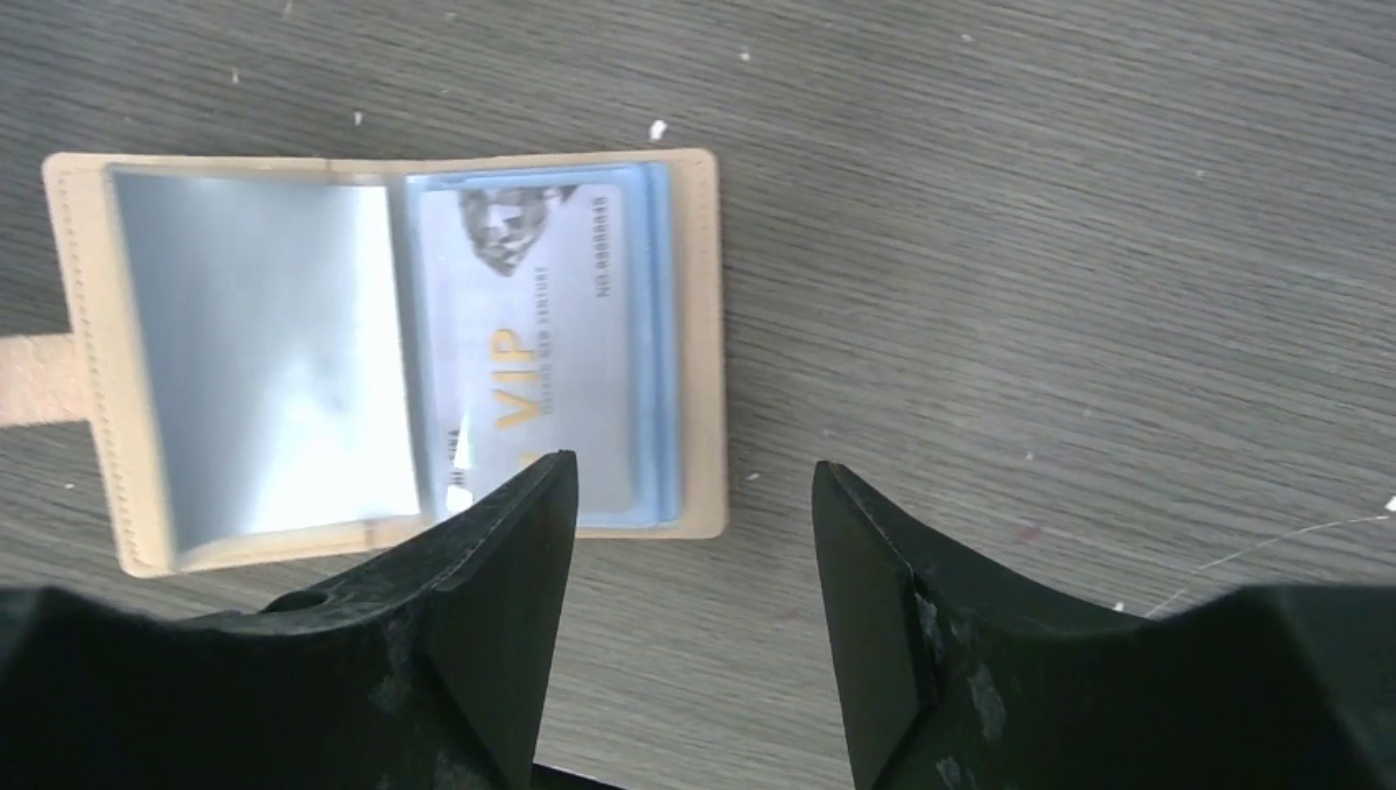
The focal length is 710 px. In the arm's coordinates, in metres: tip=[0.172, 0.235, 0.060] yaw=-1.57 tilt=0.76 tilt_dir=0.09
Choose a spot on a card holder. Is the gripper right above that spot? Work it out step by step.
Card holder: pixel (366, 328)
Spot straight below the gripper: (704, 436)
Error right in the picture ≈ -0.090 m
Error up in the picture ≈ 0.029 m
Picture right, in the arm's axes = (cos(yaw), sin(yaw)) = (cos(-1.57), sin(-1.57)) = (0.001, -1.000)
Picture up, in the arm's axes = (-sin(yaw), cos(yaw)) = (1.000, 0.001)
Move = error right × picture right + error up × picture up = -0.090 × (0.001, -1.000) + 0.029 × (1.000, 0.001) = (0.029, 0.090) m
New position = tip + move = (0.172, 0.235) + (0.029, 0.090) = (0.201, 0.325) m
Length of the move = √(0.029² + 0.090²) = 0.095 m
Lined up (within 0.02 m)? 0.095 ≥ 0.02, so no
